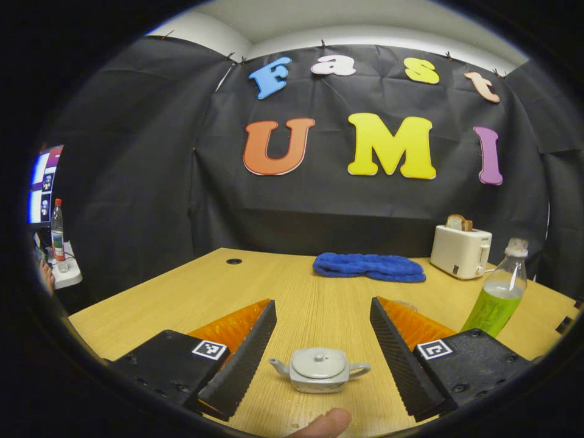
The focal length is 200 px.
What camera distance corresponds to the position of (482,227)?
1.586 feet

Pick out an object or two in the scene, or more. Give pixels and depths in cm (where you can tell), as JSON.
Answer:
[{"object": "white toaster", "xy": [461, 250], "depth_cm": 37.2}, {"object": "blue towel", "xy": [368, 267], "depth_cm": 48.4}, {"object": "small white teapot", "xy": [318, 369]}, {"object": "wooden table", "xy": [310, 292], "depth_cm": 41.2}, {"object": "monitor", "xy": [43, 192]}, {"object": "coaster", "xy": [403, 301]}]

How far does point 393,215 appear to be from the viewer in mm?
597

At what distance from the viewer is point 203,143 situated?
0.815m

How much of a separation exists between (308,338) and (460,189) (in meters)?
0.729

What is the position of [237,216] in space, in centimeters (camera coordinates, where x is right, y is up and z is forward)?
(-22.5, 1.3, 77.7)

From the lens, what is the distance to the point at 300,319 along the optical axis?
30.0 centimetres

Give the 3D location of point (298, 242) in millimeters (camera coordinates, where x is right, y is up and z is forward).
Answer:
(25, -98, 708)

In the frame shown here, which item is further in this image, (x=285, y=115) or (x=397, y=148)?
(x=285, y=115)

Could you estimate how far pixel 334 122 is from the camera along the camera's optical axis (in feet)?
2.220

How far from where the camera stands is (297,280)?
48.2cm

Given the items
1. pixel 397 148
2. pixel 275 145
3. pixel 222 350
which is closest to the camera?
pixel 222 350

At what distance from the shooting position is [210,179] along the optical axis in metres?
0.809

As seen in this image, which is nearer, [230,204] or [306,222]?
[306,222]

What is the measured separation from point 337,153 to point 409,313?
67.4 cm

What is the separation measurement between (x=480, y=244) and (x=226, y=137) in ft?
3.527

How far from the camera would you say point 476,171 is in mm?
469

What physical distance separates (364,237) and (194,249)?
2.462 ft
